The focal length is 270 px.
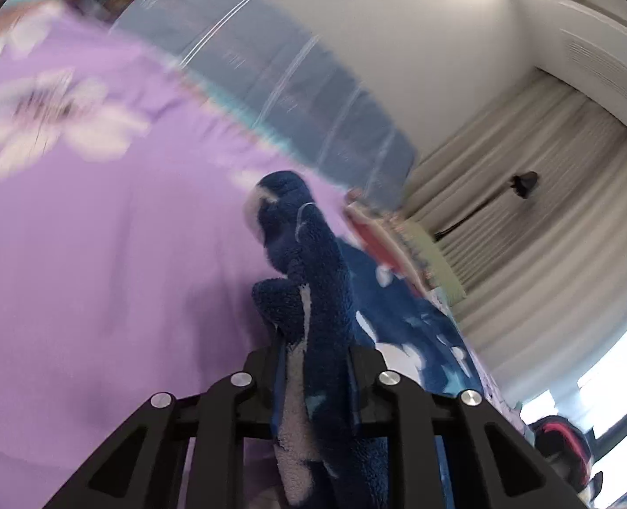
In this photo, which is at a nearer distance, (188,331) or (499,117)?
(188,331)

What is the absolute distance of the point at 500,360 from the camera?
1.078 meters

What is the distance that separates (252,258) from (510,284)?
1435 mm

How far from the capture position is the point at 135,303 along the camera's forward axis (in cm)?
11.6

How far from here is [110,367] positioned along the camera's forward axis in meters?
0.084

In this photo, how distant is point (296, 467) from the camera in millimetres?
85

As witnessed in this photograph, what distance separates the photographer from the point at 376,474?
0.074m

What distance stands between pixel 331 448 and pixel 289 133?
92.9cm

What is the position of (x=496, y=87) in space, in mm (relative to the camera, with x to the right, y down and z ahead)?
(1266, -1180, 1289)

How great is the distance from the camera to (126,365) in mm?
90

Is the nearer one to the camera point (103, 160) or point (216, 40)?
point (103, 160)

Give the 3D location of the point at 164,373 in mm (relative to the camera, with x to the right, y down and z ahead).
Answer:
(-69, 55, 103)

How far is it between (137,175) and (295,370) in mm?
189

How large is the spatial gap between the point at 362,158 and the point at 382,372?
1.194 meters

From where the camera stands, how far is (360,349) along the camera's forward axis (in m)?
0.096

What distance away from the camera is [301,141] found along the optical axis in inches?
35.96

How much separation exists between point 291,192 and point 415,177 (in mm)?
1784

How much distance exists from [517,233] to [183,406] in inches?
61.64

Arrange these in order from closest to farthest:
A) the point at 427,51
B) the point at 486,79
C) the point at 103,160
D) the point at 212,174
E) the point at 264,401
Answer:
the point at 264,401 < the point at 103,160 < the point at 212,174 < the point at 427,51 < the point at 486,79

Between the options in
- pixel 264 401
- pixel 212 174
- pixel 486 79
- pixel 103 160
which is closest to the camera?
pixel 264 401

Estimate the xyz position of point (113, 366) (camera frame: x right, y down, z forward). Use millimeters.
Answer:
(-86, 47, 85)

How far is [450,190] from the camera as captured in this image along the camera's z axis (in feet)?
4.893

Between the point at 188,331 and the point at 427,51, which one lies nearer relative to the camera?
the point at 188,331
